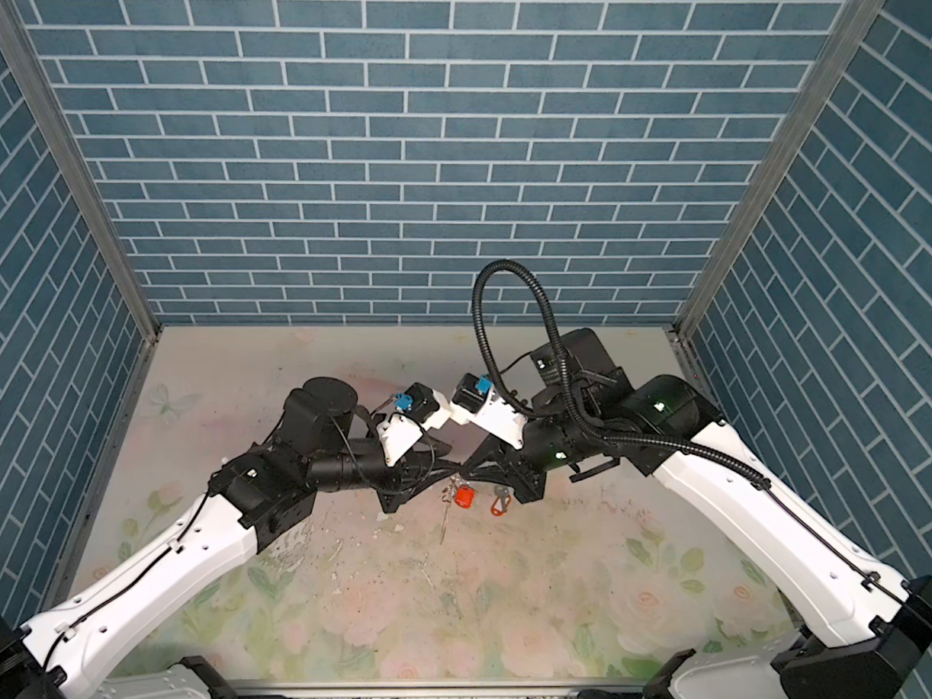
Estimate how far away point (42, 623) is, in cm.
42.0
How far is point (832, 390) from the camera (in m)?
0.85
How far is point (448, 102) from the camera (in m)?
0.89
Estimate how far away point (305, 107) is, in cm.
90.3
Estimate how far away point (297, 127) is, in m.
0.92
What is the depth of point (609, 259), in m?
1.14
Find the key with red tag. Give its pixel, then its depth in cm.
(499, 507), 95.7 cm
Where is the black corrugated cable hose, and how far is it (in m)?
(611, 438), 0.503 m
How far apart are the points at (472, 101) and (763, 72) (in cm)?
44.6
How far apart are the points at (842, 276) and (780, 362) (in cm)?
18.1
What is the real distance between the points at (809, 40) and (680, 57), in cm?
18.4
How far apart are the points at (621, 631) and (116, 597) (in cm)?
71.5
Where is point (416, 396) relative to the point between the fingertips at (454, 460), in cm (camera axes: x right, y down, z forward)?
-5.1, -8.1, -10.3
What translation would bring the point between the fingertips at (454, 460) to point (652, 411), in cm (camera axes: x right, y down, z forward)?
15.1, -7.2, -19.7
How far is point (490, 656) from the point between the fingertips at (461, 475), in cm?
31.6
